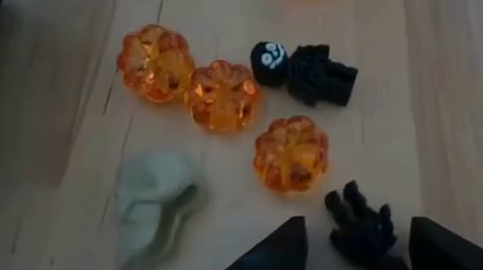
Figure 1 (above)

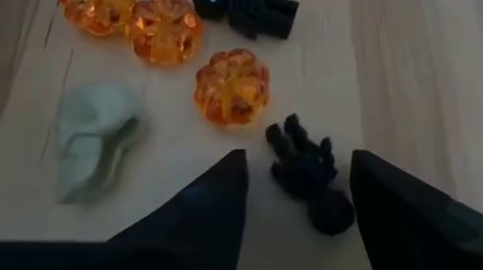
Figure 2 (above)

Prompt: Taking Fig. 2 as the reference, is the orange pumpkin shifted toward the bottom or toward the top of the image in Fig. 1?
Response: Toward the bottom.

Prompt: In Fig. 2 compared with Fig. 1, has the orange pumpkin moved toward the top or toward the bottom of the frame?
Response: Toward the top.

